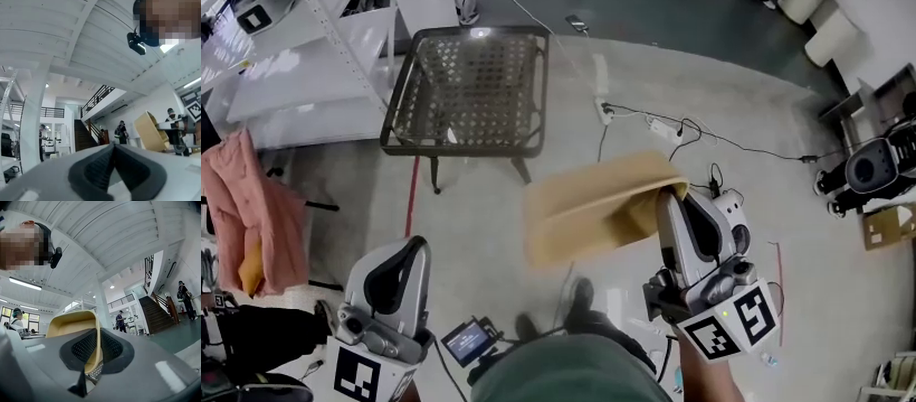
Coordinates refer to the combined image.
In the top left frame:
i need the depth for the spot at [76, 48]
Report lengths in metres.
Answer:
1.436m
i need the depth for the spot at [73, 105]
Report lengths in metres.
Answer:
8.237m
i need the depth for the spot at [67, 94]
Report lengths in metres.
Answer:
7.451m
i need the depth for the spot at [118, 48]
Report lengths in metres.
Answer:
1.488m
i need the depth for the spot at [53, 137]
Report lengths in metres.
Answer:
5.109m
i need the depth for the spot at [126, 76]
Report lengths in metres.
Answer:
2.321m
